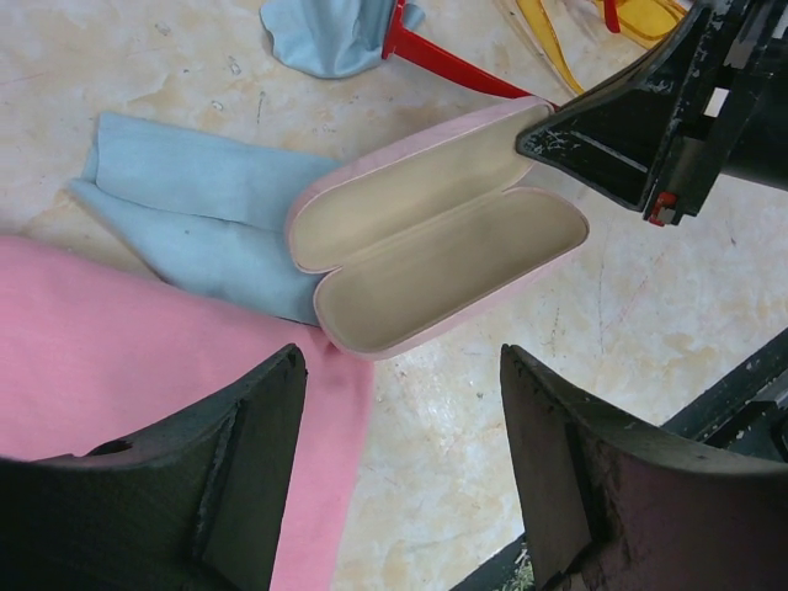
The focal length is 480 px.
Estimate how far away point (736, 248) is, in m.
0.383
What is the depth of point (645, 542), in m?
0.062
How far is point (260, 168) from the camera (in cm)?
25.2
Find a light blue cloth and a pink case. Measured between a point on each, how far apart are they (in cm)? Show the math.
Light blue cloth: at (324, 37), depth ≈ 26.8 cm
Pink case: at (420, 233), depth ≈ 27.3 cm
Difference across the image ≈ 12.2 cm
Depth difference = 27.3 - 26.8 = 0.5 cm
Straight-line distance = √(difference across the image² + depth difference²) = √(12.2² + 0.5²) = 12.2 cm
